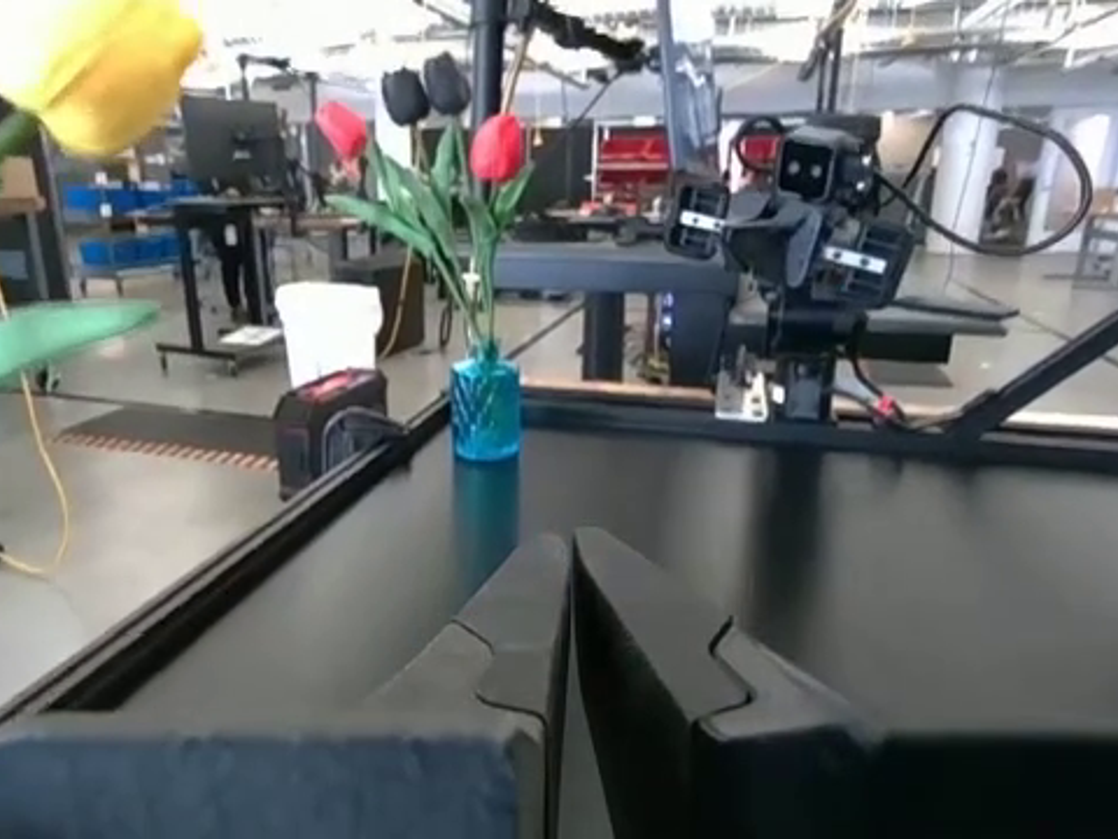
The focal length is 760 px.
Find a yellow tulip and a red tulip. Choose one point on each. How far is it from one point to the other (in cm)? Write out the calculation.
Yellow tulip: pixel (101, 89), depth ≈ 17.4 cm
Red tulip: pixel (499, 138), depth ≈ 49.3 cm
Gap in the image plane ≈ 14.3 cm
Depth gap = 49.3 − 17.4 = 31.9 cm
Total distance = √(gap in the image plane² + depth gap²) = √(14.3² + 31.9²) = 35.0 cm
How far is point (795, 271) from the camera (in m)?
0.561
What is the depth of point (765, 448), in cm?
70.2
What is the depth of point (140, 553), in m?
2.258
